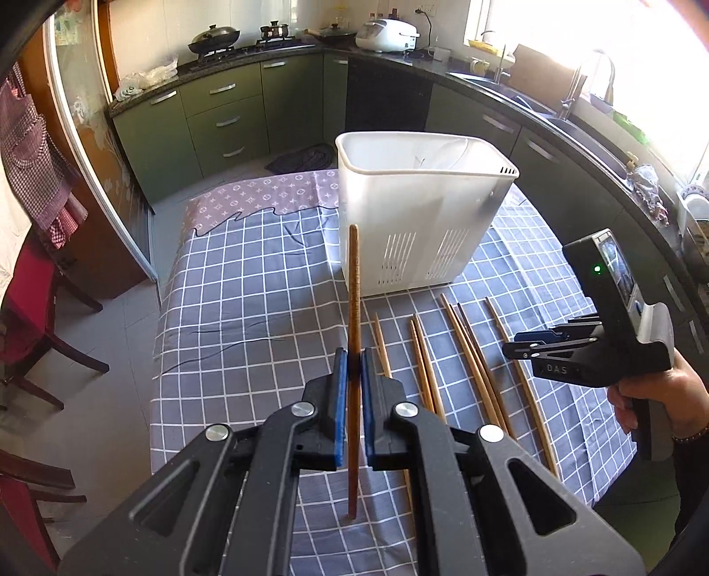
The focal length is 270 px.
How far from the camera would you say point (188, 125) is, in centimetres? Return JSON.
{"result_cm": 112.3}
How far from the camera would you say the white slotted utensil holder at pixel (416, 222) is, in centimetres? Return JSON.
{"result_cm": 20.6}
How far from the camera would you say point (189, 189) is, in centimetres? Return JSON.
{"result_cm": 146.6}
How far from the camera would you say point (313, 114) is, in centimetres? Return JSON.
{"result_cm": 154.7}
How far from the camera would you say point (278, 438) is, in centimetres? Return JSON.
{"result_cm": 6.5}
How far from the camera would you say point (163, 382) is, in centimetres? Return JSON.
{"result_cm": 22.5}
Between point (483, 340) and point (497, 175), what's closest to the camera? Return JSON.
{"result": "point (497, 175)"}
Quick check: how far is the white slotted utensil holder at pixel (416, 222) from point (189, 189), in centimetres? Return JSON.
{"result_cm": 178.4}
